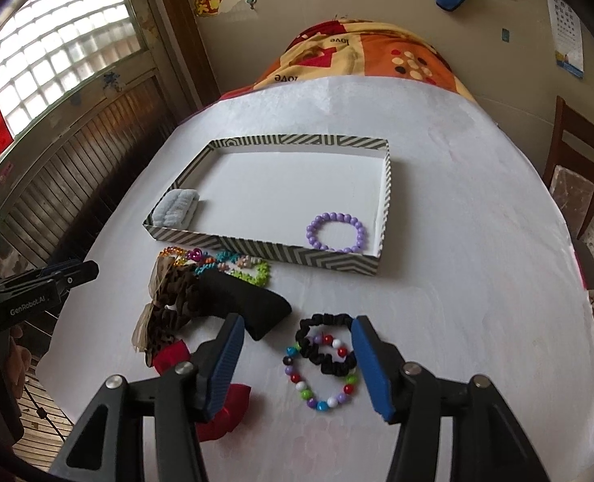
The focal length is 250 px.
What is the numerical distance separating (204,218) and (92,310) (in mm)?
241

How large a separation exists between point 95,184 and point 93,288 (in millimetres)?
313

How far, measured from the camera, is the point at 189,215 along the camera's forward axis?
0.341 meters

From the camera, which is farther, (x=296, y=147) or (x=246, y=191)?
(x=296, y=147)

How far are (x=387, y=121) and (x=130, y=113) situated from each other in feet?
2.152

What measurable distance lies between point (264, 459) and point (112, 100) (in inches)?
30.49

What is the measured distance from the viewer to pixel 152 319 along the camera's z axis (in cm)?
22.6

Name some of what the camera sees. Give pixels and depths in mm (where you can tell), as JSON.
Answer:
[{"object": "calendar", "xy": [567, 26]}, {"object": "bright patterned blanket", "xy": [367, 58], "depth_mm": 480}, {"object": "bench", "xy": [448, 223], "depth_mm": 275}, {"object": "wooden chair", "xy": [581, 171]}, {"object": "glass-block window", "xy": [60, 50]}]

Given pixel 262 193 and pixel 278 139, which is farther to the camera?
pixel 278 139

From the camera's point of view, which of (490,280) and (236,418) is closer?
(236,418)

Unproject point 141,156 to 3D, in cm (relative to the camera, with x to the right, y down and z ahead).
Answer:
(-45.2, -25.4, 59.2)

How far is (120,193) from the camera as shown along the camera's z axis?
1.779ft

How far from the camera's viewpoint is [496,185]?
0.997ft

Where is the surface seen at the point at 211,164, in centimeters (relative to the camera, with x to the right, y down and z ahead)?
(-16.2, -14.8, 44.1)

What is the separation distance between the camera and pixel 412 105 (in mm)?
398

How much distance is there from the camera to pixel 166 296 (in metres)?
0.245

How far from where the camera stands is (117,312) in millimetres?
271

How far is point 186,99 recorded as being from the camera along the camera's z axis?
0.714m
